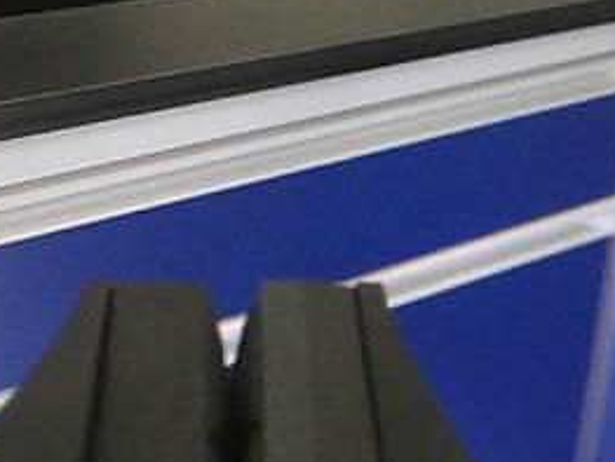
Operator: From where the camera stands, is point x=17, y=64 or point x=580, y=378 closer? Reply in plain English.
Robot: It's point x=17, y=64.
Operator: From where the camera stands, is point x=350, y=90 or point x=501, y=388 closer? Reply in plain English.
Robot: It's point x=350, y=90.
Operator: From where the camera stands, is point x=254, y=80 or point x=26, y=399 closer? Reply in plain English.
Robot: It's point x=26, y=399.
